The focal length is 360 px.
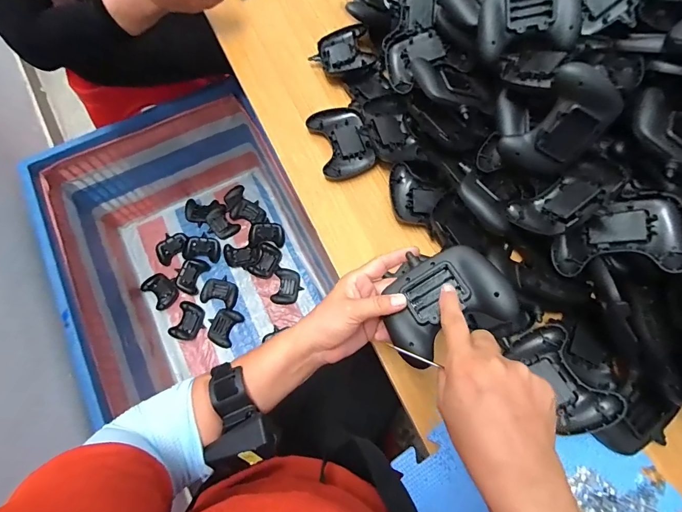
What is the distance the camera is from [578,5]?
478mm

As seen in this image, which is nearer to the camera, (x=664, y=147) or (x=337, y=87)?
(x=664, y=147)

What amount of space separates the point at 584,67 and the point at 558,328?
0.996ft

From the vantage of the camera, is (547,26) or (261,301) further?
(261,301)

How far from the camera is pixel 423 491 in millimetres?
427

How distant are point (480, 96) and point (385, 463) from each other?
1.668ft

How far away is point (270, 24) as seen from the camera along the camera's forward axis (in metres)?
0.683

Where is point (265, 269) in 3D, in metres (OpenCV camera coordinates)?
(-0.265, 0.048, 1.248)

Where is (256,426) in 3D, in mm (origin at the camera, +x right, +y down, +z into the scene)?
(-76, 153, 318)

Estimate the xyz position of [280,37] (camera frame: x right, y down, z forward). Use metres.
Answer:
(-0.113, -0.402, 0.676)

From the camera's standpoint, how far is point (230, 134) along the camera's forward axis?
1172 millimetres

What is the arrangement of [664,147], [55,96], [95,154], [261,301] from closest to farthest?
[664,147], [95,154], [261,301], [55,96]

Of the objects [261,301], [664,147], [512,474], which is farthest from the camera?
[261,301]

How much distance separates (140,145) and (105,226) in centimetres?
32.3

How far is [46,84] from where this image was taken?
1441 millimetres

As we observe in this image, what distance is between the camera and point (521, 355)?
473 mm

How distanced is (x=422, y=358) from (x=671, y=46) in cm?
46.0

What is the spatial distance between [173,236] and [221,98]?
508mm

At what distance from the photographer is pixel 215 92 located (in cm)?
102.3

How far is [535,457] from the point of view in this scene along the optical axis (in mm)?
246

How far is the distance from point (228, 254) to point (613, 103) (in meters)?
1.095

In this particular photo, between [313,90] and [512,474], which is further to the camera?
[313,90]

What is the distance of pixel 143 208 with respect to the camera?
124.0cm
